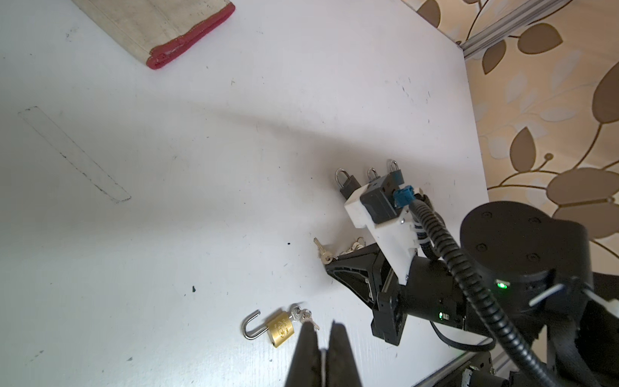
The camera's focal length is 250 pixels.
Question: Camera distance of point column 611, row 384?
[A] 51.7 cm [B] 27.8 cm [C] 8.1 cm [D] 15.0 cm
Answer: D

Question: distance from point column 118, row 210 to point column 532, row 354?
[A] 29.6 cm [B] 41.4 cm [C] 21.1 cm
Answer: A

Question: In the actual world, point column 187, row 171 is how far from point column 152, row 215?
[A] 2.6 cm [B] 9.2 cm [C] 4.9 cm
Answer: C

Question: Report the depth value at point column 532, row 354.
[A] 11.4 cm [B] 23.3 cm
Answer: A

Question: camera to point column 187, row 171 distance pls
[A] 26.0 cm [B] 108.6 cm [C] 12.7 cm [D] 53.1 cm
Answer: A

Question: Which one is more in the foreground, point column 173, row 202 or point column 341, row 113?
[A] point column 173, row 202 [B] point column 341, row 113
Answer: A

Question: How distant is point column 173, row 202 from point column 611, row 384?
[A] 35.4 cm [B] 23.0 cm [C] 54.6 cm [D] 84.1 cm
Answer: A

